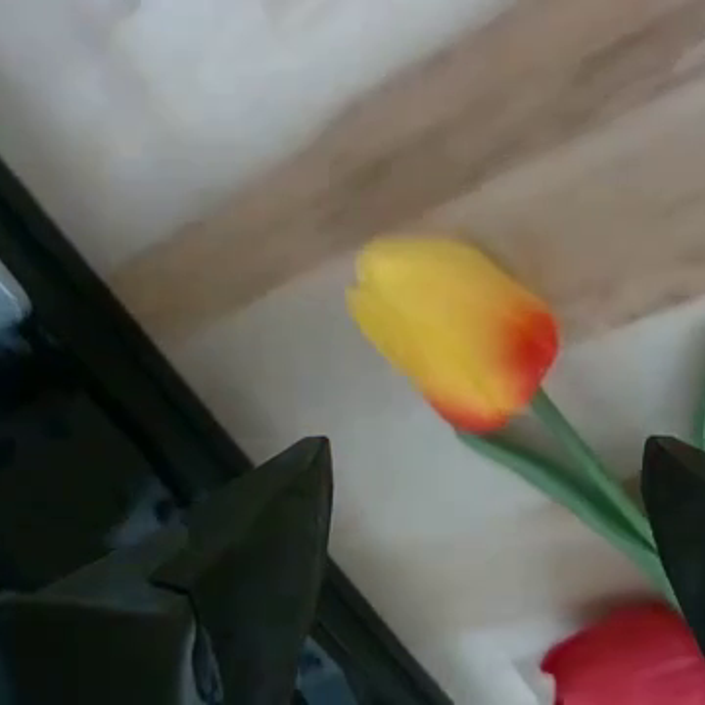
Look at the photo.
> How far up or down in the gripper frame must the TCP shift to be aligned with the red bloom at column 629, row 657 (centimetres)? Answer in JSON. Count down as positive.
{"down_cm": 8.8}
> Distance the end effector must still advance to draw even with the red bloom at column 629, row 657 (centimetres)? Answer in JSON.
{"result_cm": 4.6}
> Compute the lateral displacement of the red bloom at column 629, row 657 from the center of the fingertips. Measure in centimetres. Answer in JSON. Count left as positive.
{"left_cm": -4.7}
